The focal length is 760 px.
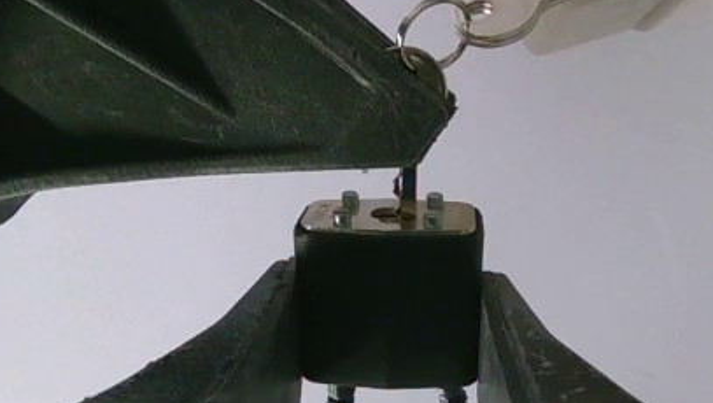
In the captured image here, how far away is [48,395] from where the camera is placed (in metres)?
0.764

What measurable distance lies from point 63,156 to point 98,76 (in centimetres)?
1.7

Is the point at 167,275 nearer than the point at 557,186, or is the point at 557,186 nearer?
the point at 557,186

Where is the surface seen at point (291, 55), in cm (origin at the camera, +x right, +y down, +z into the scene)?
(-1.0, -2.4, 12.5)

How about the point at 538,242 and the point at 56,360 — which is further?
the point at 56,360

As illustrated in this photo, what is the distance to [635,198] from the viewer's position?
68.8 cm

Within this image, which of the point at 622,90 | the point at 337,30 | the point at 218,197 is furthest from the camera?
the point at 218,197

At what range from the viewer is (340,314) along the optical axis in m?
0.136

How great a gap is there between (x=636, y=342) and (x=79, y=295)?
0.535m

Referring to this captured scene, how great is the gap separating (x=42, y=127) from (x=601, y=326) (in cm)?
63.4

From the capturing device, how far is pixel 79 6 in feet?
0.416

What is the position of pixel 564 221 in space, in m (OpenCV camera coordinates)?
(0.198, 0.019, 0.698)

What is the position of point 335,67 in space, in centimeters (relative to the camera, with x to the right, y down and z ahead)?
(-0.3, -2.2, 12.4)

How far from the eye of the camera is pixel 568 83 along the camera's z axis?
27.52 inches

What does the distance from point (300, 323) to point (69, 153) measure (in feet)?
0.171

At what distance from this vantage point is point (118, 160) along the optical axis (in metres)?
0.137

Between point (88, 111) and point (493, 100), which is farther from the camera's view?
point (493, 100)

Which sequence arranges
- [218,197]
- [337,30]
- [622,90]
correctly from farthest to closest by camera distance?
[218,197] > [622,90] > [337,30]

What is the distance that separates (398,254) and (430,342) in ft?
0.056

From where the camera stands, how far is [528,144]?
2.309ft

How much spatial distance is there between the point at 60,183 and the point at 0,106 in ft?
0.061

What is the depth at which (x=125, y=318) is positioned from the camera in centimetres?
75.4

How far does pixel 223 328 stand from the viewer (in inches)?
4.23
